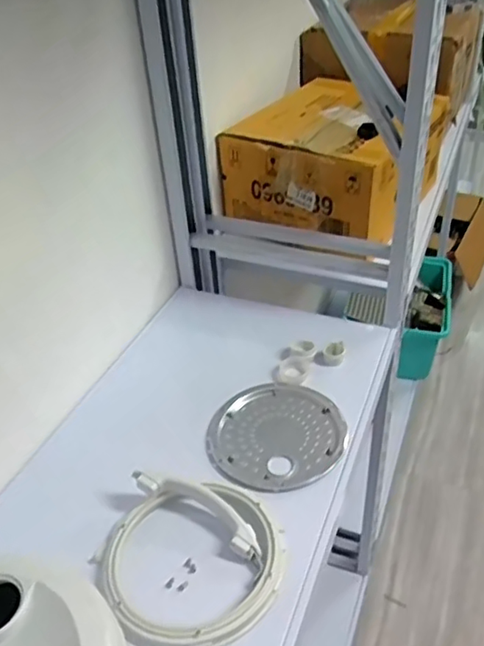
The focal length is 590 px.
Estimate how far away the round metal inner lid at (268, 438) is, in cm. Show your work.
Edge pixels: (205, 440), (346, 440)
Actual size ≈ 19.2 cm
Size in the image = 346 − 205 = 141 px
Distance = focal length × actual size ÷ size in the image = 590 × 19.2 ÷ 141 = 80.3 cm
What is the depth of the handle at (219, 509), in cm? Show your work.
Edge pixels: (134, 470), (261, 556)
Actual size ≈ 17.7 cm
Size in the image = √((261 − 134)² + (556 − 470)²) = 153 px
Distance = focal length × actual size ÷ size in the image = 590 × 17.7 ÷ 153 = 68.3 cm
